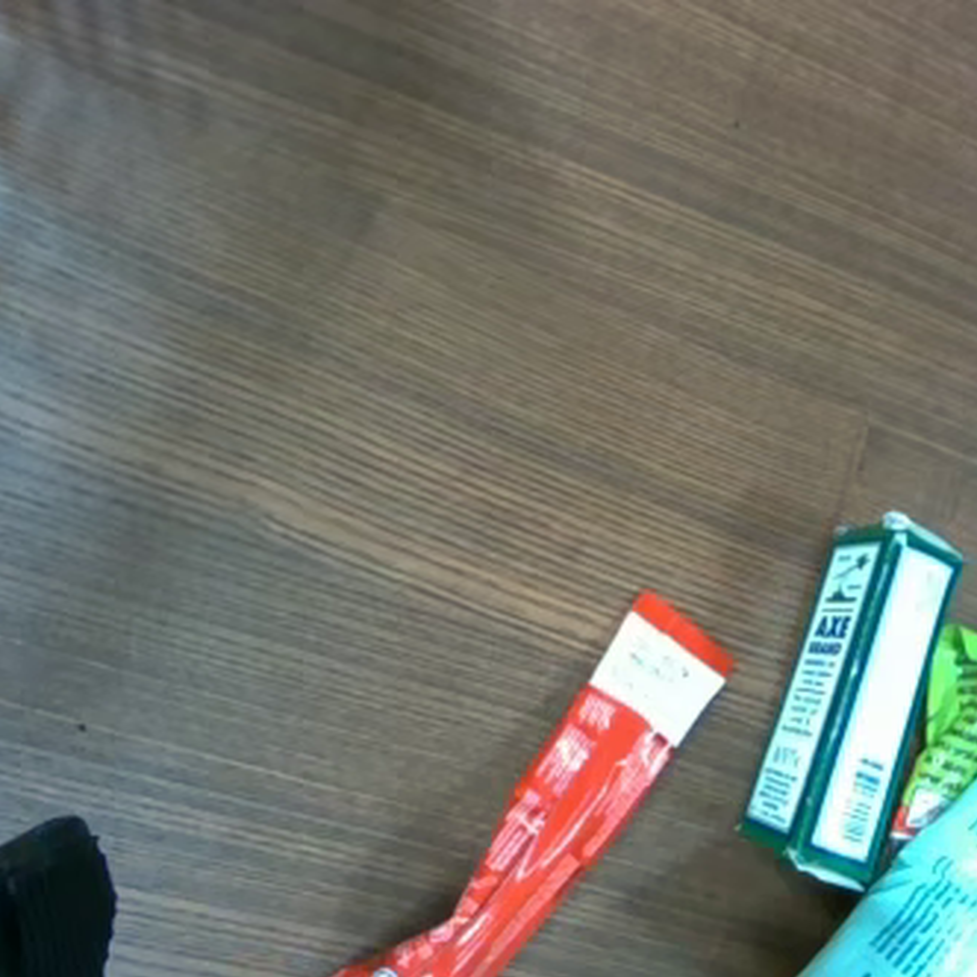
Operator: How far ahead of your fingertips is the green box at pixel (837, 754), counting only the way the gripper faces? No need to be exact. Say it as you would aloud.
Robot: One hundred twenty-nine millimetres.
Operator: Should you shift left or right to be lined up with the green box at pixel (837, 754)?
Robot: Right.
